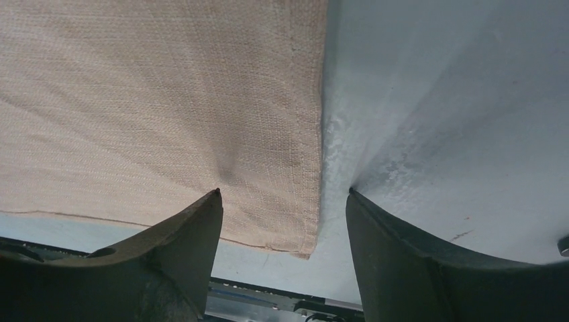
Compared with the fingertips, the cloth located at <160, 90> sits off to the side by 45 millimeters left.
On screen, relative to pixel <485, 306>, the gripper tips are higher.
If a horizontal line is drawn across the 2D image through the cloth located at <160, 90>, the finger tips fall below it.
